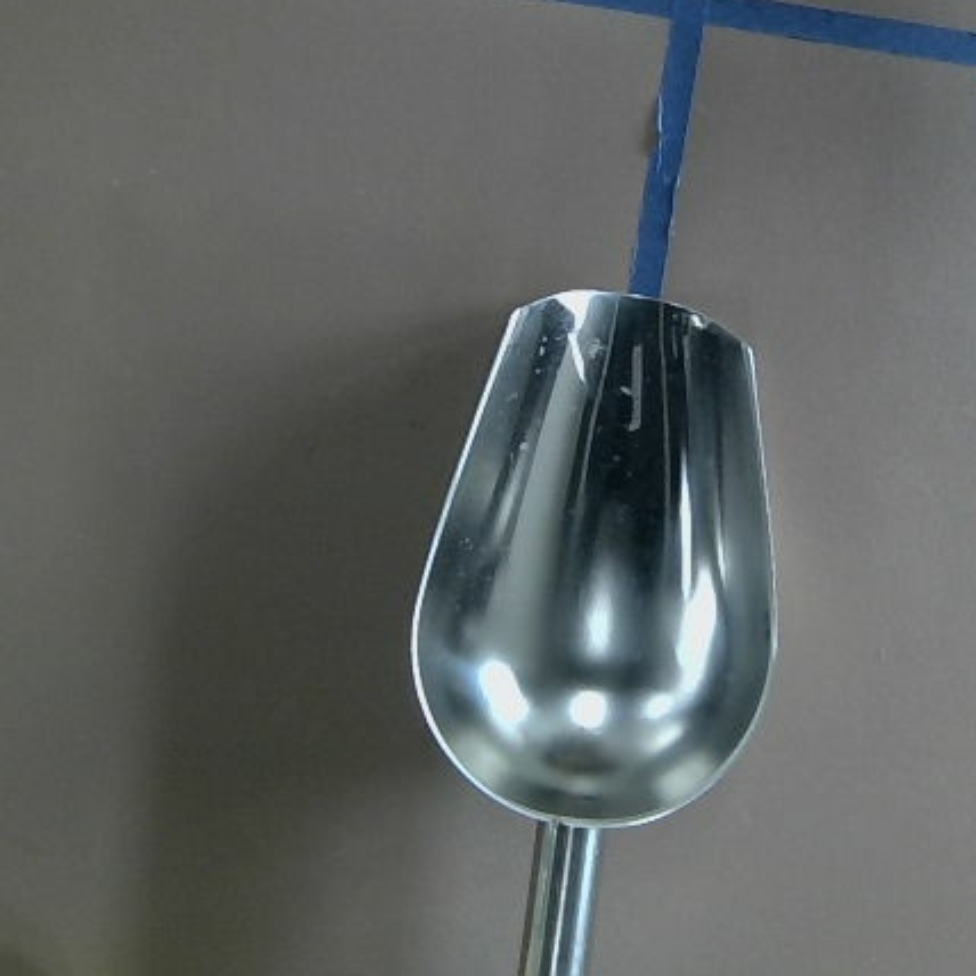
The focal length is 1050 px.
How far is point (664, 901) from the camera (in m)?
0.326
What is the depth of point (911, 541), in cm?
32.4
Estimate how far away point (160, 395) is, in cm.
32.1
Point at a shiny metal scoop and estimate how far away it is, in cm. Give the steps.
Location: (598, 591)
Opposite edges: (544, 819), (681, 308)
Size in pixels = sqrt((681 - 544)^2 + (819 - 308)^2) = 529 px
Real size: about 14.6 cm
Depth = focal length * real size / size in pixels = 1050 * 14.6 / 529 = 29.0 cm
